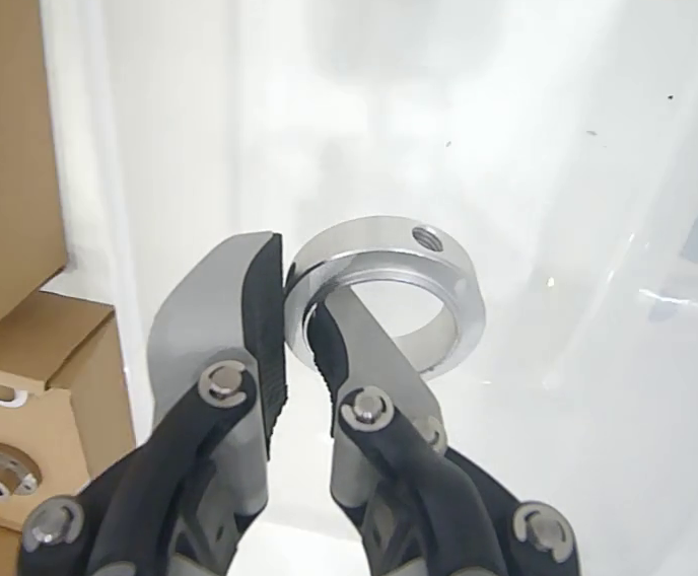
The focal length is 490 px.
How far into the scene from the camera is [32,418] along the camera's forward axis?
13.07 inches

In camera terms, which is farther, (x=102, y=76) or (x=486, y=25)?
(x=102, y=76)

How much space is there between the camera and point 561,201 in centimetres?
21.1

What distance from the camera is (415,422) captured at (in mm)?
93

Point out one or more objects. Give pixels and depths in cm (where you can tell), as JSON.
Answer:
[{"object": "white table", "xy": [478, 44], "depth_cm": 18.4}, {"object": "silver ring", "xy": [397, 246]}]

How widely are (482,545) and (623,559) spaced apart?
1.144 ft

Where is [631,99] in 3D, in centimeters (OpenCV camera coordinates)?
(10.6, -7.1, 18.8)

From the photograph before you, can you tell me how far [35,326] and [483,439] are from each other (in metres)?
0.261

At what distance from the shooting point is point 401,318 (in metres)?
0.251

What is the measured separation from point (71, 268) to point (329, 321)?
207 mm

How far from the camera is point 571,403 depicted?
26.6 centimetres

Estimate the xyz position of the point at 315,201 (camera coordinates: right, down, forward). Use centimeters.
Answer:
(-1.6, -4.0, 22.4)

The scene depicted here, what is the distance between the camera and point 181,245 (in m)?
0.245

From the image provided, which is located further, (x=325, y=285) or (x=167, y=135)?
(x=167, y=135)

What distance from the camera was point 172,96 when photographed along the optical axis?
0.675ft

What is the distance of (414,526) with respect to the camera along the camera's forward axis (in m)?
0.076

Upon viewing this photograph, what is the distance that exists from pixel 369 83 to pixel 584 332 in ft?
0.507

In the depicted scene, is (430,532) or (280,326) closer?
(430,532)
